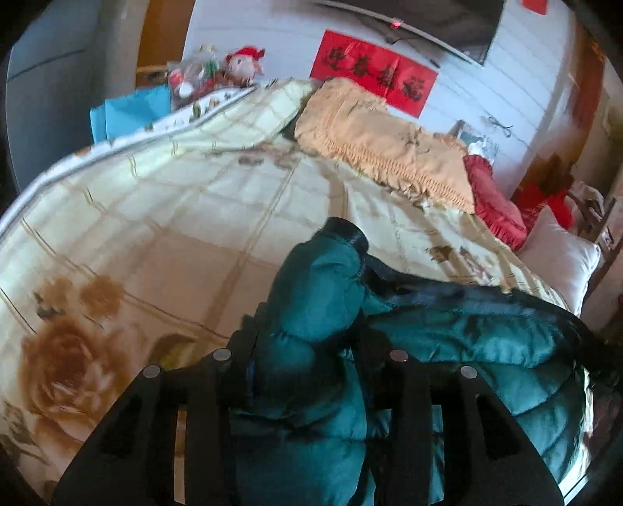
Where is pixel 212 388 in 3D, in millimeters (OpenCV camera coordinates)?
(-30, 42, 63)

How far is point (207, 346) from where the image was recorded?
0.178 meters

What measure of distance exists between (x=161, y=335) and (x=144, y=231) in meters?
0.139

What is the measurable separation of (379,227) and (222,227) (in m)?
0.239

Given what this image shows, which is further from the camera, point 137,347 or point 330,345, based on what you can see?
point 137,347

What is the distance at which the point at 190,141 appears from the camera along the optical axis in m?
0.420

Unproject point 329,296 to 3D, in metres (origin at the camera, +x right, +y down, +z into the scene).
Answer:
(0.010, 0.019, 0.108)

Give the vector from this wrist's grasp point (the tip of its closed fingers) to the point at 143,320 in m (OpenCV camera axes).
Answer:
(-0.147, 0.024, 0.042)

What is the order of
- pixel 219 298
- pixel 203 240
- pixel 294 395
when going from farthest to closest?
pixel 203 240 > pixel 219 298 > pixel 294 395

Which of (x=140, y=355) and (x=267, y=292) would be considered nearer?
(x=140, y=355)

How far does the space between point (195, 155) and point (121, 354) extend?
0.376m

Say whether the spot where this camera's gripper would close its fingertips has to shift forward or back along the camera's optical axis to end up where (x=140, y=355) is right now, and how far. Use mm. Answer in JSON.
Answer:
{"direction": "forward", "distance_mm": 20}

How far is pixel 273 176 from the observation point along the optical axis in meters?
0.405

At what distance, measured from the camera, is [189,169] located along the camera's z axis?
35.8 cm

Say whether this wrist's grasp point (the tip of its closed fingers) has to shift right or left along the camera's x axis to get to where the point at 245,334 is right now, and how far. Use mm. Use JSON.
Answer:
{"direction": "left", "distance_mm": 27}

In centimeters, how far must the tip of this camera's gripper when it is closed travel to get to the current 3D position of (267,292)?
11.0

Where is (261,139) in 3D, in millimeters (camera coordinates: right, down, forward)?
(-126, -311, 585)

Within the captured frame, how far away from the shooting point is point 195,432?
45 mm

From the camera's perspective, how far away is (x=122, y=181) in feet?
0.908

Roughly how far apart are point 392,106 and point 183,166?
88.0cm

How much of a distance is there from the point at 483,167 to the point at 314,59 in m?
0.872

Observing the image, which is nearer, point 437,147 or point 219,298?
point 219,298

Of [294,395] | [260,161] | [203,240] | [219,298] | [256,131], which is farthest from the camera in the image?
[256,131]

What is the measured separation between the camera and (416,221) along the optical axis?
0.421 meters

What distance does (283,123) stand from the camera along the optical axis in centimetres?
64.6

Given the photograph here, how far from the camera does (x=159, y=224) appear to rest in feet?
0.837

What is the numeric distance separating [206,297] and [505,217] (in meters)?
0.947
